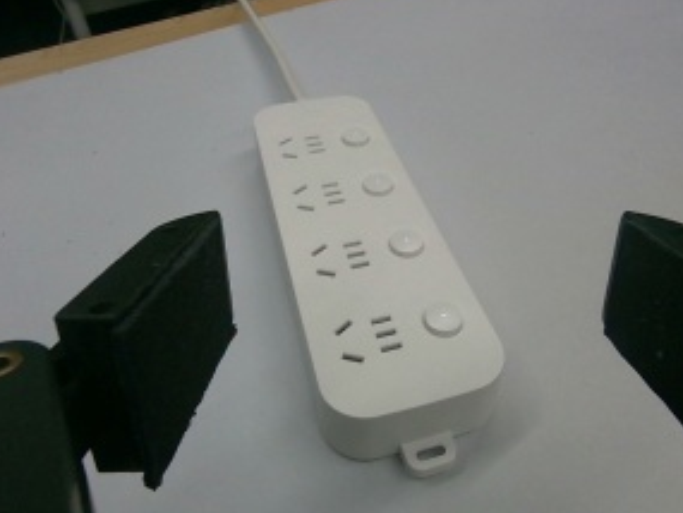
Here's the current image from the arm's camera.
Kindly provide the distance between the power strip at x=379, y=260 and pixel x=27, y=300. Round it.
0.17 m
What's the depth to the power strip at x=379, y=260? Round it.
0.22 m
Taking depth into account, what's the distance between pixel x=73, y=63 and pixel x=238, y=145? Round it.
0.21 m
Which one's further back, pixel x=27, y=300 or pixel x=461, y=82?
pixel x=461, y=82
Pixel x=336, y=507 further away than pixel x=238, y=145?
no
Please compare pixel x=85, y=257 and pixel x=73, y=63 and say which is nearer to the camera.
pixel x=85, y=257
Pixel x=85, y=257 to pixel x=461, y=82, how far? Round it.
0.29 m
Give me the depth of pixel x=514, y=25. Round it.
0.48 m
